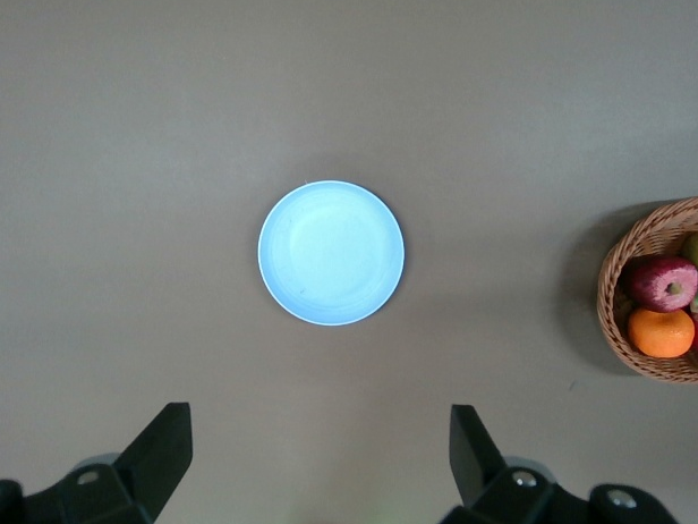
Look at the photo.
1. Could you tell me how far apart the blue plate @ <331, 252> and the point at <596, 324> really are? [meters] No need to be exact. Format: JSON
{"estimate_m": 0.40}
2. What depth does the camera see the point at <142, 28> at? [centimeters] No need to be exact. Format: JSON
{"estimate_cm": 58}
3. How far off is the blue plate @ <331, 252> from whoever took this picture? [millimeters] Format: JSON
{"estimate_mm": 615}
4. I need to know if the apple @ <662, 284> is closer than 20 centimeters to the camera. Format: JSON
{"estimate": false}
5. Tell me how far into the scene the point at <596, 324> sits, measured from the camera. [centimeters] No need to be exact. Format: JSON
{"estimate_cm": 63}
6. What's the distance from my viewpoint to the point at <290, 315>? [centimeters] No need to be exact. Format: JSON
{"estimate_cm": 64}
